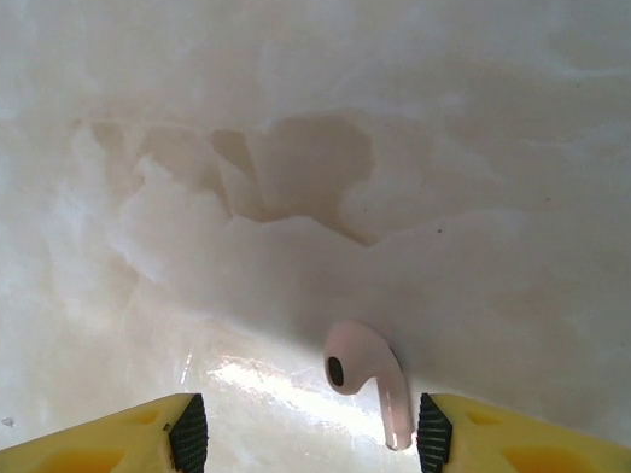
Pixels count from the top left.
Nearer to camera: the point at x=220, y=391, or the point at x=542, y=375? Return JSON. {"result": "point at x=542, y=375"}
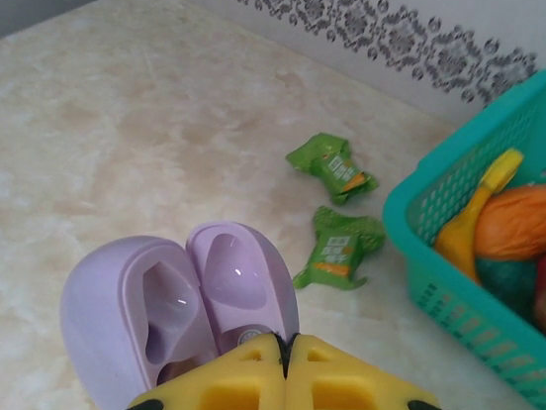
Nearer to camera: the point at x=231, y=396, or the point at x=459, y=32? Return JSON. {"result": "point at x=231, y=396"}
